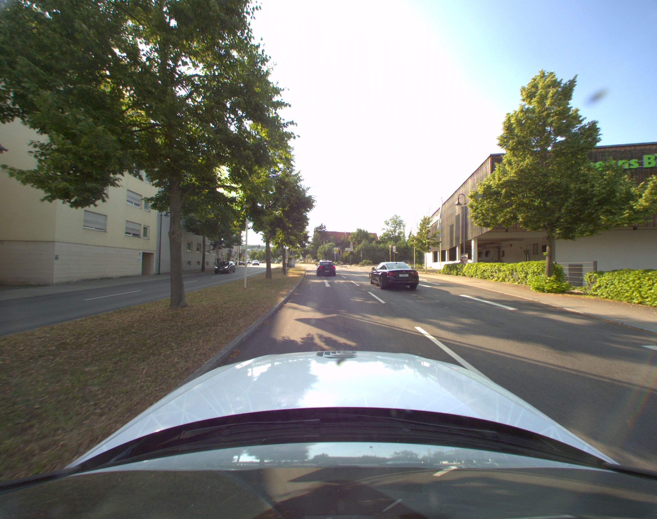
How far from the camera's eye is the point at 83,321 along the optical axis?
18.8 ft

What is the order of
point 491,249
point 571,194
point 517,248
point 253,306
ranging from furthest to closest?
point 491,249 → point 517,248 → point 571,194 → point 253,306

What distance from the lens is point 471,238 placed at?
71.0ft

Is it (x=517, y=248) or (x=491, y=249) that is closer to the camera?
(x=517, y=248)

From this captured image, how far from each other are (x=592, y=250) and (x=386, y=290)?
2000 cm

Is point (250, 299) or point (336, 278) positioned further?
point (336, 278)

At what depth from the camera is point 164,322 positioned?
541 centimetres

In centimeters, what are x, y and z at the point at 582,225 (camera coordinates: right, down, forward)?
(878, -112, 867)

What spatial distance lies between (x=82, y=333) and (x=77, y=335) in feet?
0.38

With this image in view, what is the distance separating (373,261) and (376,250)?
3010 millimetres

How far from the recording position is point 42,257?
48.7 feet

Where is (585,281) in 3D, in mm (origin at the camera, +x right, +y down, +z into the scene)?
(9766, 914, 9508)

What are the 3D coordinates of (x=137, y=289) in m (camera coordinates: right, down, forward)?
(-11.09, 1.76, 13.91)

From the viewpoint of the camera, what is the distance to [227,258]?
51.6m

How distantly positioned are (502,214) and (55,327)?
16052mm

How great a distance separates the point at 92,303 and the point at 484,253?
3752 cm

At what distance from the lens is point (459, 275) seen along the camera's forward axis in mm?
20714

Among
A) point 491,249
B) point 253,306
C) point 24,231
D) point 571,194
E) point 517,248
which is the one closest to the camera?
point 253,306

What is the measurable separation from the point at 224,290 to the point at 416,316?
8.57 m

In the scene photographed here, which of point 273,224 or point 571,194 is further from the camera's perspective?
point 273,224

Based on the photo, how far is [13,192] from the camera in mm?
14682

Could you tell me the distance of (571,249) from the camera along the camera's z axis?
65.9ft

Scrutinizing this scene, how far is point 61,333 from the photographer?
15.6 feet
